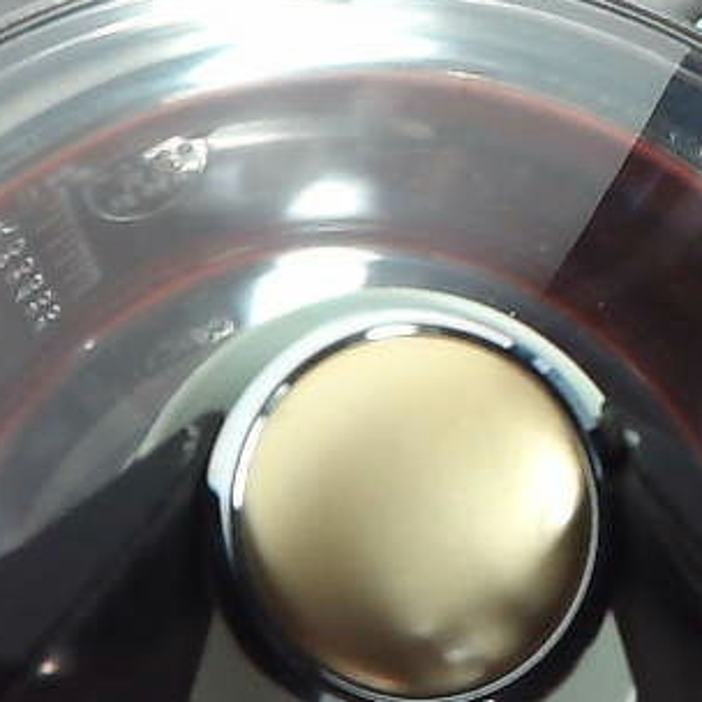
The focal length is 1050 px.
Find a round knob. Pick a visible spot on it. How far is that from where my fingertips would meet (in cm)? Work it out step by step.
Where the fingertips would meet: at (409, 441), depth ~ 13.3 cm
Round knob: at (416, 518), depth ~ 10.3 cm
Ahead = object depth - fingertip depth = 10.3 - 13.3 = -3.0 cm
Right of the fingertips ~ 0.1 cm
Down from the fingertips ~ 0.2 cm
Total distance = sqrt(ahead**2 + right**2 + down**2) = sqrt((-3.0)**2 + 0.1**2 + 0.2**2) = 3.0 cm
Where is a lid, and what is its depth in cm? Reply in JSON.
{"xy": [199, 160], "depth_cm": 21.4}
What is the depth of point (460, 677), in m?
0.100
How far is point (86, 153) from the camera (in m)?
0.203
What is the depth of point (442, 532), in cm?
10.3
